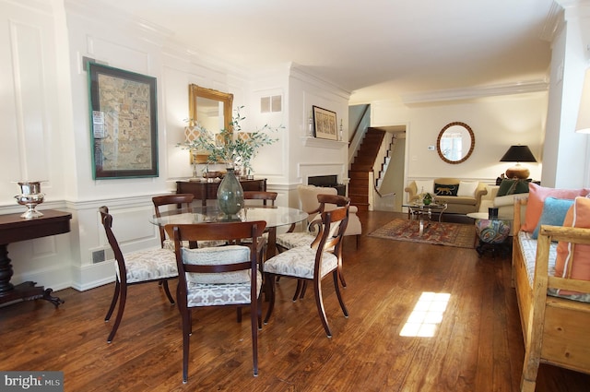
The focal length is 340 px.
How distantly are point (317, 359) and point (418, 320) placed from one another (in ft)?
3.09

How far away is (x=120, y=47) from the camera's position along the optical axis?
10.8 ft

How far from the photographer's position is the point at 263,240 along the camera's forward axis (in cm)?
249

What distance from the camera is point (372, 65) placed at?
502cm

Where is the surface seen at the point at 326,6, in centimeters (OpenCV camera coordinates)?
(29, -173, 311)

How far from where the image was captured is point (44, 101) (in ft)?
9.78

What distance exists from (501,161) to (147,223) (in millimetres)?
6682

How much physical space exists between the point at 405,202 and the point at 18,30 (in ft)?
24.2

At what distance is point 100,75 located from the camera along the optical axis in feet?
10.3

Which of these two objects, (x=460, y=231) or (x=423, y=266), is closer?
(x=423, y=266)

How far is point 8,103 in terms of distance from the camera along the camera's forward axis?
2.76 m

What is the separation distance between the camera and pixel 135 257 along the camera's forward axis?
2.44 metres

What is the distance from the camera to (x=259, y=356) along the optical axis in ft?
6.71

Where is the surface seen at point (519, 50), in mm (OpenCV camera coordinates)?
(2882, -1870, 4363)

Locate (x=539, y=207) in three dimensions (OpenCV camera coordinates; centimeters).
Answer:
(207, 10, 287)

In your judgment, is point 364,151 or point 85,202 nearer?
point 85,202

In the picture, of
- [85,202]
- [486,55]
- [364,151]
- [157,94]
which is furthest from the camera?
[364,151]

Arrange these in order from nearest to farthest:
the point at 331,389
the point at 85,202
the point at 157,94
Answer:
the point at 331,389
the point at 85,202
the point at 157,94

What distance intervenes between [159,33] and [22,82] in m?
1.37

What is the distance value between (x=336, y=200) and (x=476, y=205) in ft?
15.1

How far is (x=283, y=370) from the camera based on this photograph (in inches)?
75.2

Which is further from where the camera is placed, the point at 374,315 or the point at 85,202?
the point at 85,202

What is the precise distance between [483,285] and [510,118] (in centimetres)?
525
